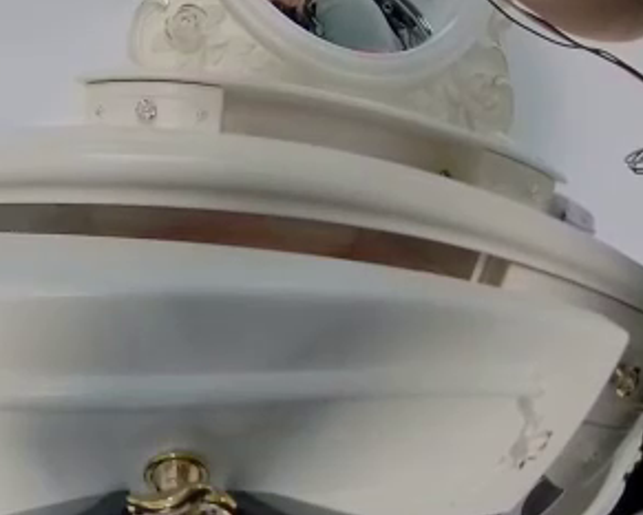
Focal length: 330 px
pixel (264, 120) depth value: 19 in.
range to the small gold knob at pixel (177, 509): 3 in.
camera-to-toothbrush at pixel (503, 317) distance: Not in frame.
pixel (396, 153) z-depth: 22 in.
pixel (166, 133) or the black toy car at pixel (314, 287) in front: Not visible.
